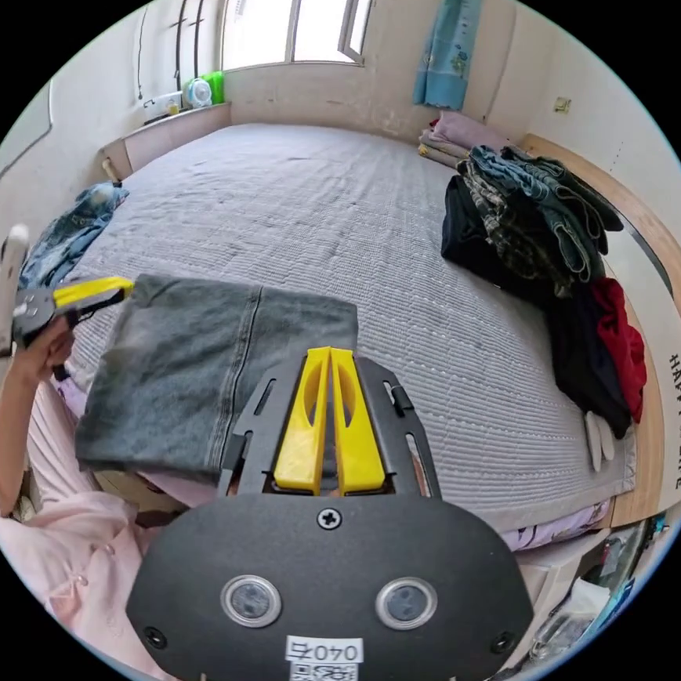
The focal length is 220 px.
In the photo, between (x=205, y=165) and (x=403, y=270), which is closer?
(x=403, y=270)

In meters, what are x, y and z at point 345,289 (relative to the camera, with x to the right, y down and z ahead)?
(0.008, -0.088, 0.377)

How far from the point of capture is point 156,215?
0.47m

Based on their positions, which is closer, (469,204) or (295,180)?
(469,204)

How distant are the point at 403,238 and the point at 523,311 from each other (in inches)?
14.03

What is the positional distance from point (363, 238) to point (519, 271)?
382mm

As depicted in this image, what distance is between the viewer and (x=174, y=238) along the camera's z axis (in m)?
0.41

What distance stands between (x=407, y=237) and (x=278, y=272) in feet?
1.09

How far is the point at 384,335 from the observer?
0.34 m

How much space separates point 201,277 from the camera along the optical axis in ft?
1.14

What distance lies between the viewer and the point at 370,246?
45.7 cm

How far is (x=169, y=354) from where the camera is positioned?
0.23 meters

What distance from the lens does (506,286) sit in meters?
0.46

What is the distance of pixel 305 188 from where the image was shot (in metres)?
0.59

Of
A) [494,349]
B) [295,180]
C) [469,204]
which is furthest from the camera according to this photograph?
[295,180]

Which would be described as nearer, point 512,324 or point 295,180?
point 512,324

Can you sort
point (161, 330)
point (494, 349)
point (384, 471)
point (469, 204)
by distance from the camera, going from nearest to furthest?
1. point (384, 471)
2. point (161, 330)
3. point (494, 349)
4. point (469, 204)

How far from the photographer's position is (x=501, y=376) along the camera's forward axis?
0.33 meters

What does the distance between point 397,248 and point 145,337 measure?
507 mm

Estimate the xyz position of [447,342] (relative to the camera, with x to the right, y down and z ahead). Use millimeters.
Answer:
(183, 3, 351)

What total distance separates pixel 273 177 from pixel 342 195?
0.886ft

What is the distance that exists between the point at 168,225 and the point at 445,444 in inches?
30.56

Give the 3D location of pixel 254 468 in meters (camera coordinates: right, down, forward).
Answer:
(-0.026, 0.039, 0.058)
